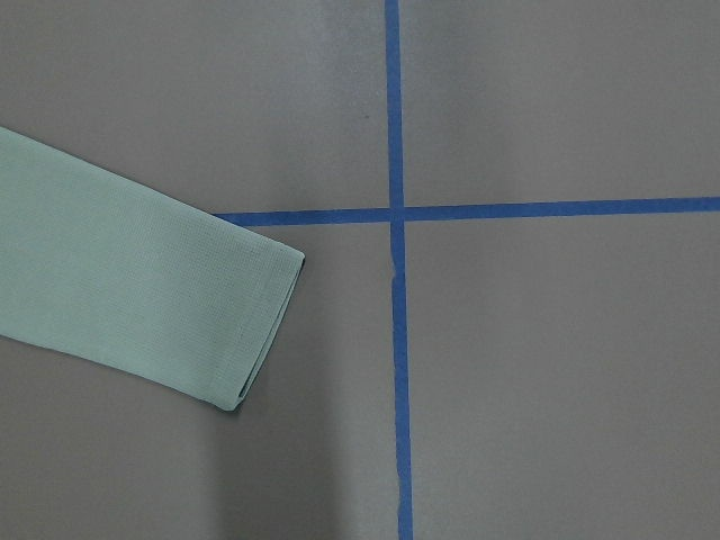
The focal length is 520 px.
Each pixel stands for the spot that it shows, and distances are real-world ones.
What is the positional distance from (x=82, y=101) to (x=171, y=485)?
28.8 cm

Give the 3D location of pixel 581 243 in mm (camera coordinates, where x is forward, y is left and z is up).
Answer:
(367, -155, 17)

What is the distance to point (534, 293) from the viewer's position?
36.6 cm

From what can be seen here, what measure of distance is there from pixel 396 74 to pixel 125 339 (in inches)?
10.79

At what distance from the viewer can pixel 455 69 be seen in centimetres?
37.6

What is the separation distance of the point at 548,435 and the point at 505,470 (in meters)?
0.038

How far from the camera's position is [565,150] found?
370mm

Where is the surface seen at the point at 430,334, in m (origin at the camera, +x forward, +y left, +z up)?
(0.368, -0.049, -0.047)

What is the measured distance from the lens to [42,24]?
39.1cm

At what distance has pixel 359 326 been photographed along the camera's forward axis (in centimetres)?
37.0

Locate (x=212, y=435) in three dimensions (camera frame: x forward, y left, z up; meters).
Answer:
(0.371, 0.106, -0.119)

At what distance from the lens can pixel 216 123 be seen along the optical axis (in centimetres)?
38.1

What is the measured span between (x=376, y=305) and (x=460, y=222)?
84 mm

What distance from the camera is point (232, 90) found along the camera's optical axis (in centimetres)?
38.2

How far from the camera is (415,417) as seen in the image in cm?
36.5

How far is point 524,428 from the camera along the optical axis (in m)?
0.362

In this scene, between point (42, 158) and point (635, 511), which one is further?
point (42, 158)

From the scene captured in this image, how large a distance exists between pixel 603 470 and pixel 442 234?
198 millimetres

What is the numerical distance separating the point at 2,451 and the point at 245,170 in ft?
0.885

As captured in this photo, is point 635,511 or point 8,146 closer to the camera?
point 635,511
